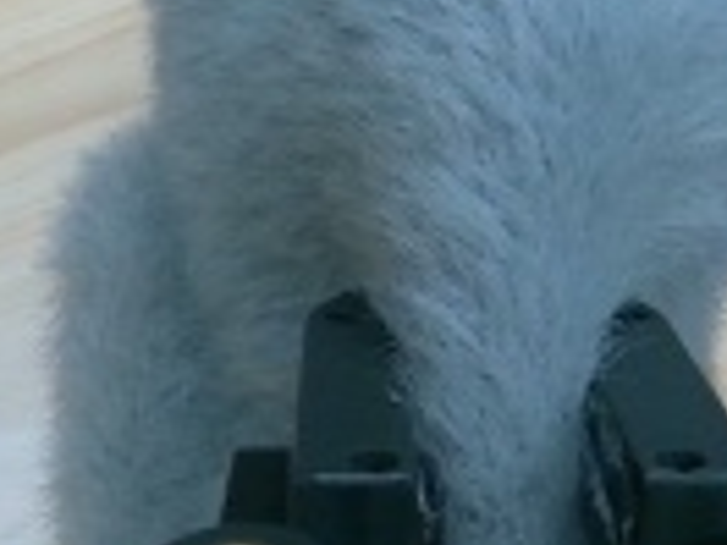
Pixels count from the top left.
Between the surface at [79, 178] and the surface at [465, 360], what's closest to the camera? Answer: That's the surface at [465, 360].
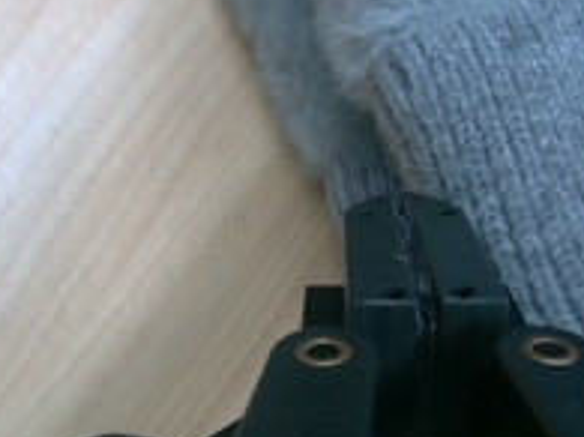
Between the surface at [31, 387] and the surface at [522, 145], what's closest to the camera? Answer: That's the surface at [522, 145].
